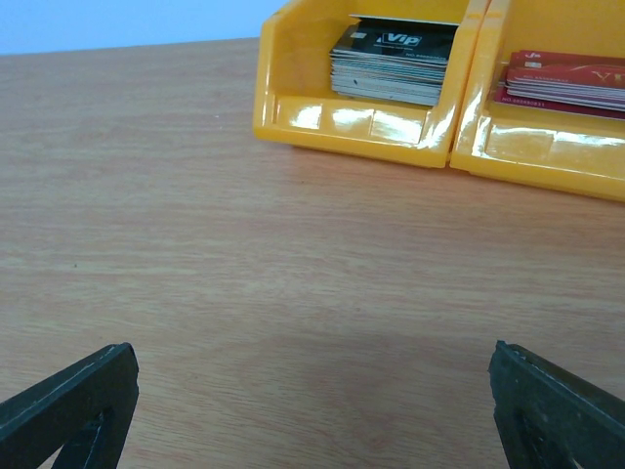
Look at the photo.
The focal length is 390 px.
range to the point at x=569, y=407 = 6.6cm
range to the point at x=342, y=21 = 29.7cm
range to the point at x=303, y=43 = 25.6cm
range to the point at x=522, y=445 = 8.1cm
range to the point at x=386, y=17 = 30.8cm
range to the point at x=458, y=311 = 17.2cm
